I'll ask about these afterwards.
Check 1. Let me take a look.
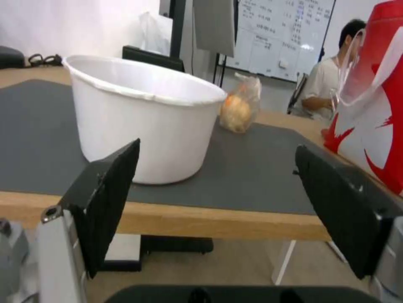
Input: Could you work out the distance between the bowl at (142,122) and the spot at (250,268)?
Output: 1.263 meters
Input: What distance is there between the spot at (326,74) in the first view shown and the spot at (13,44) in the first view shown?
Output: 2.250 meters
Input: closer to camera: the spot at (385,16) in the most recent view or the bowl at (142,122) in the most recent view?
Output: The bowl at (142,122) in the most recent view
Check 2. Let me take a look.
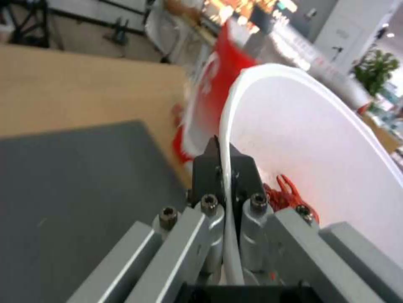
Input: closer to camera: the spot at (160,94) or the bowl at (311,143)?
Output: The bowl at (311,143)
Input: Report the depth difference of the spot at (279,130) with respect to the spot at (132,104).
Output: -0.394 meters
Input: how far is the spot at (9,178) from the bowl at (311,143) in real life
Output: 0.446 meters
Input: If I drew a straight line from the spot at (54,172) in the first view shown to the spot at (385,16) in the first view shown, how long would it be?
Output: 0.615 meters
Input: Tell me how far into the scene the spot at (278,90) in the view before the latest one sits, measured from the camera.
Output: 3.344 meters
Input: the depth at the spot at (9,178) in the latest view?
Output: 0.328 meters
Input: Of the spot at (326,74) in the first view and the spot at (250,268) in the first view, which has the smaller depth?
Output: The spot at (250,268) in the first view
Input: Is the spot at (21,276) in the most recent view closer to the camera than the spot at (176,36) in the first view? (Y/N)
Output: Y
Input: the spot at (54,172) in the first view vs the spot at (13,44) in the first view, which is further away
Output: The spot at (13,44) in the first view
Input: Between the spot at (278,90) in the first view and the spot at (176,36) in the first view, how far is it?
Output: 2.815 meters
